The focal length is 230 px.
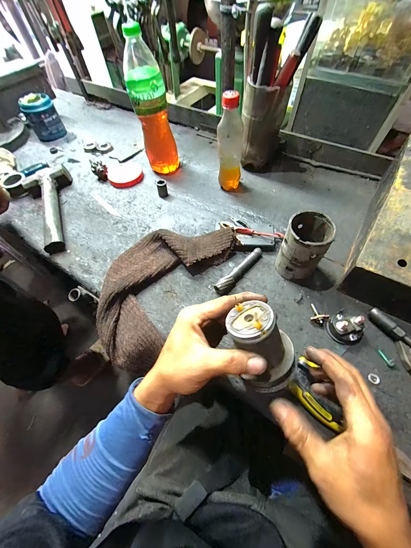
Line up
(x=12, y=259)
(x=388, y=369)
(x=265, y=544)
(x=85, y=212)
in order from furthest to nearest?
1. (x=12, y=259)
2. (x=85, y=212)
3. (x=265, y=544)
4. (x=388, y=369)

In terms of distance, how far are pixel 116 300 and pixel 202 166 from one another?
0.438m

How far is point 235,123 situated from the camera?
452 millimetres

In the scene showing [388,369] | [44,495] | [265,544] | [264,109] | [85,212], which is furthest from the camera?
[85,212]

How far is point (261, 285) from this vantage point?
16.19 inches

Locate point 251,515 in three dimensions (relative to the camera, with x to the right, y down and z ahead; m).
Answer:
(0.078, 0.406, 0.382)

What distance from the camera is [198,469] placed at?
45.0 centimetres

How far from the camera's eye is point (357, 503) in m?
0.183

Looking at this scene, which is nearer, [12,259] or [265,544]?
[265,544]

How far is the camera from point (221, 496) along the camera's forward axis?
0.404m

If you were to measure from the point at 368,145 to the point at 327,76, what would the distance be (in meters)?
0.186

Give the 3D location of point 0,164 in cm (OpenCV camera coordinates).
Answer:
(-58.6, -31.3, 64.8)

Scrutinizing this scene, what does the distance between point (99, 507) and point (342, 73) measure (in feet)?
2.812

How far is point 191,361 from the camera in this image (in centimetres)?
23.4

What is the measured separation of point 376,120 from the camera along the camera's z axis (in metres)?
0.519

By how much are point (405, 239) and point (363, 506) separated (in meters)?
0.324

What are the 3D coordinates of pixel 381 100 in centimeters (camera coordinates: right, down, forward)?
(38.3, -37.9, 49.5)

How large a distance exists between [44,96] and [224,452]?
1.120m

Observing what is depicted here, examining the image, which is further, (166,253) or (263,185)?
(263,185)

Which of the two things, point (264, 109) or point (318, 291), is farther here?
point (264, 109)

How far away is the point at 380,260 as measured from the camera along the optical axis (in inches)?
12.90

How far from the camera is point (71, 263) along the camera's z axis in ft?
1.537

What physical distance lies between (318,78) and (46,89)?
33.92 inches
